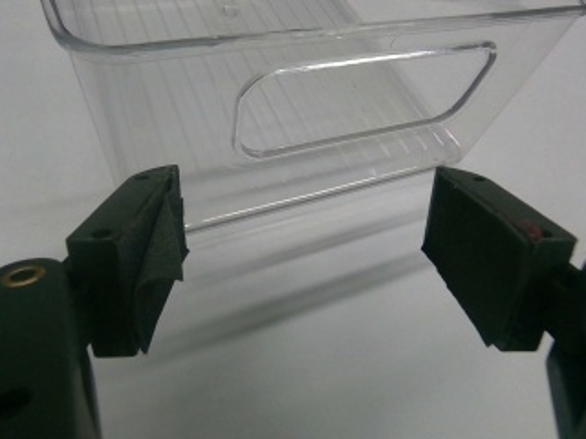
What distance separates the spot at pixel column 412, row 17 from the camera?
Estimated at 26.0 centimetres.
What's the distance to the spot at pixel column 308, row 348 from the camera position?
Maybe 13.5 centimetres.
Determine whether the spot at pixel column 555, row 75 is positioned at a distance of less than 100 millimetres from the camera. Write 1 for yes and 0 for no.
0
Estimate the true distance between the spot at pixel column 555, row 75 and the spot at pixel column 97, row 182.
27.4 centimetres or so.
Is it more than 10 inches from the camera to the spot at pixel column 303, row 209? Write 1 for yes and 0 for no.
0
